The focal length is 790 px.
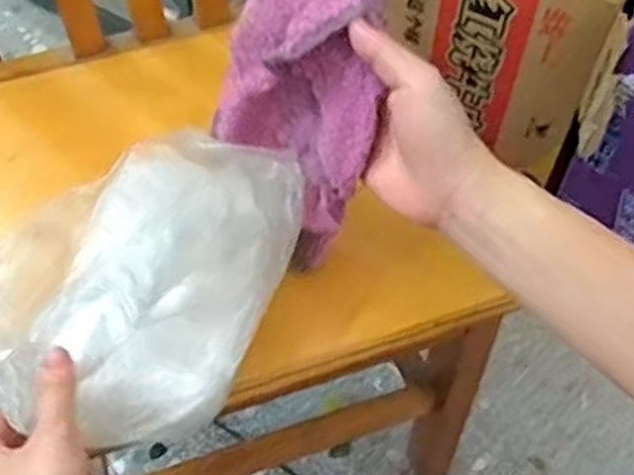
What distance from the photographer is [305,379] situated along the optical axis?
53.3 cm

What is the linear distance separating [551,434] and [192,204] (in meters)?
0.624

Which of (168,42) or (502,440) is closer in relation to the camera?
(168,42)

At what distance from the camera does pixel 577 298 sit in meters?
0.413

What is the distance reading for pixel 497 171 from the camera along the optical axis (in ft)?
1.388

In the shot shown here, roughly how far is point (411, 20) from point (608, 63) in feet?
0.749

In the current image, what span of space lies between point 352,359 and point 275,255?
0.103 m

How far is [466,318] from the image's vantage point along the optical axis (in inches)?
21.40

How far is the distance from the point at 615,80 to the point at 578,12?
7.7 centimetres

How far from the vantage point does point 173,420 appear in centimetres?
46.0

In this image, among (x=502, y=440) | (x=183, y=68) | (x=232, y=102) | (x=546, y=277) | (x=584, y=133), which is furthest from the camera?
(x=502, y=440)

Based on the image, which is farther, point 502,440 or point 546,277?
point 502,440

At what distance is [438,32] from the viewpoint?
85.7 centimetres

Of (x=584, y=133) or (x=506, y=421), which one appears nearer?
(x=584, y=133)

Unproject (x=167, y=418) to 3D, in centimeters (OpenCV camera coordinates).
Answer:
(-8.7, 10.6, 46.0)

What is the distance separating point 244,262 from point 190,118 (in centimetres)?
21.1

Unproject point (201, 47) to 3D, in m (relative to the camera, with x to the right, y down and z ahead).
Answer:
(-0.105, -0.173, 0.706)

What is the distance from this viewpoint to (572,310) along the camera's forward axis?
1.362 ft

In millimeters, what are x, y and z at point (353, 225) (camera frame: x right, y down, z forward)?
(26, -9, 568)

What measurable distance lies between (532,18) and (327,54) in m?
0.402

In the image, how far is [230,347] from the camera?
463mm

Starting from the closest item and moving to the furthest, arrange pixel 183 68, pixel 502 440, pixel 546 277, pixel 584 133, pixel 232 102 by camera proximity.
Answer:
pixel 546 277
pixel 232 102
pixel 183 68
pixel 584 133
pixel 502 440

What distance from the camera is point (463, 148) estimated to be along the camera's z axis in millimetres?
422
